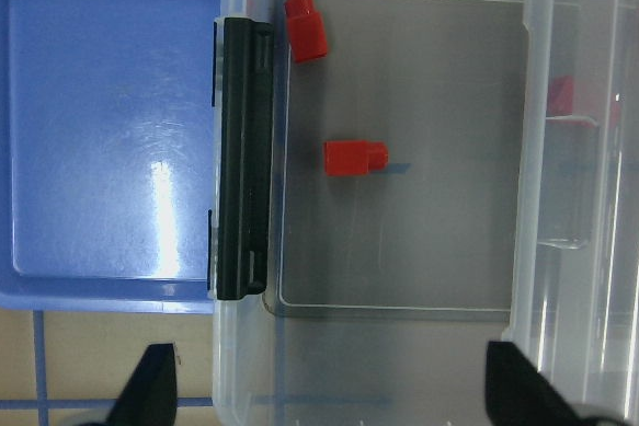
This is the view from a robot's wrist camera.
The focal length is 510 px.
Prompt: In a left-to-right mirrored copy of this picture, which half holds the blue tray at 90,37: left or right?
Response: right

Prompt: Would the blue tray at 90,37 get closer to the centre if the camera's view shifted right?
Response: no

